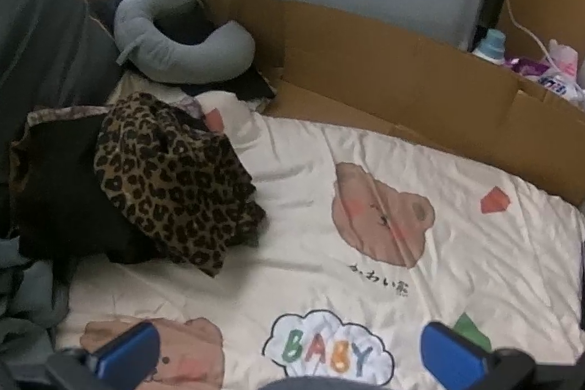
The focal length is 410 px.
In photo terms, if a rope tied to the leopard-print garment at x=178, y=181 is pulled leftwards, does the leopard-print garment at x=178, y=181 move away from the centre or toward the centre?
away from the centre

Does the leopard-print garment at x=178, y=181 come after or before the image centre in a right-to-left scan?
after

